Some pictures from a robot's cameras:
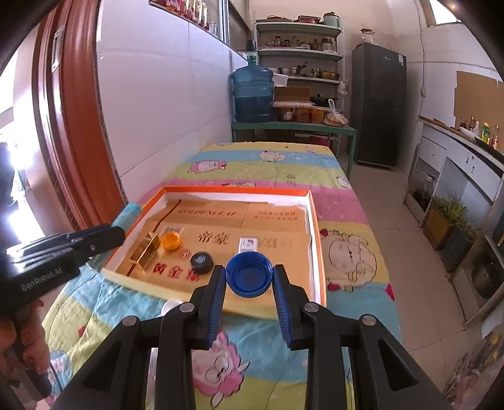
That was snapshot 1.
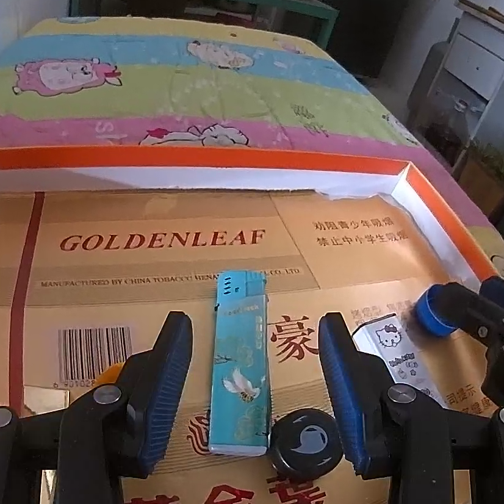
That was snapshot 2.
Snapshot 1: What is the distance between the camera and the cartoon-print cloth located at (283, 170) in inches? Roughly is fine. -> 20 inches.
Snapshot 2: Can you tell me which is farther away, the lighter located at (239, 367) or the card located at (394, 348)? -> The card.
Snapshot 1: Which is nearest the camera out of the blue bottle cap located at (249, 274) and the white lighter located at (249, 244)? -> The blue bottle cap.
